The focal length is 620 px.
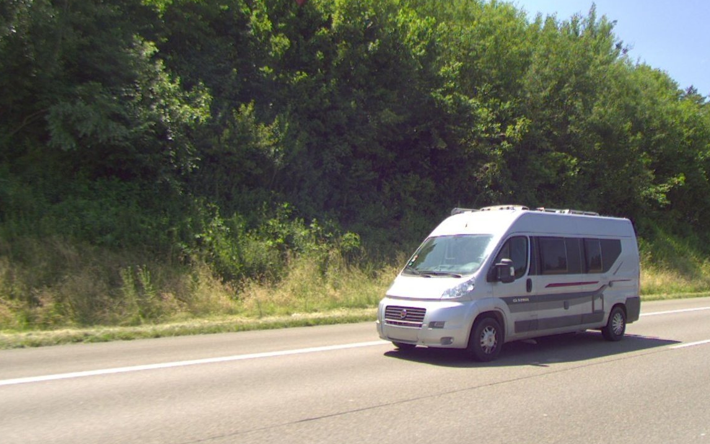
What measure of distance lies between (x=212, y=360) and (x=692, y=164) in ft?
145

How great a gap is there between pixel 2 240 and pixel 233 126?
8.90 meters

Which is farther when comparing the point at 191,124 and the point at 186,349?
the point at 191,124

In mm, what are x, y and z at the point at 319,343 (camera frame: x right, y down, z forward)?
(-629, 2137, 11177)

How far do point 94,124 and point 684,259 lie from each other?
1337 inches

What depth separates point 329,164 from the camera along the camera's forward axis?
25.0 metres

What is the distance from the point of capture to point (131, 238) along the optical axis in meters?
17.5

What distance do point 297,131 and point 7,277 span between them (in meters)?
12.9

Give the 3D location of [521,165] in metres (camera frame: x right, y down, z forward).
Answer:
(9.51, -3.09, 34.79)

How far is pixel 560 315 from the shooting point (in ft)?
34.7

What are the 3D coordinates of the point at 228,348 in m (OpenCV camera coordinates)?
(-2.15, 2.09, 10.52)

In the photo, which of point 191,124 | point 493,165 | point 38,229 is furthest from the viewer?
point 493,165

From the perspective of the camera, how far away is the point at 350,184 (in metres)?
25.7

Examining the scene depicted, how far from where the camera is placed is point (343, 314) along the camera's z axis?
1568 centimetres

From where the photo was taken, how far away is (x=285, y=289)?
18.5 meters

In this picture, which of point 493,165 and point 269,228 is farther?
point 493,165

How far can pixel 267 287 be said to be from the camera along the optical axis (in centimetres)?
1830

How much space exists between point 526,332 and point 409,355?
204 cm

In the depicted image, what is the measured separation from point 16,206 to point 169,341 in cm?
812

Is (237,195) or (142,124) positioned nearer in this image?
(142,124)

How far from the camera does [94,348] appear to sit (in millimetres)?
10639

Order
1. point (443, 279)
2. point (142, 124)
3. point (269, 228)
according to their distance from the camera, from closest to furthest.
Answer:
1. point (443, 279)
2. point (142, 124)
3. point (269, 228)

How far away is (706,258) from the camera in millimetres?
40638
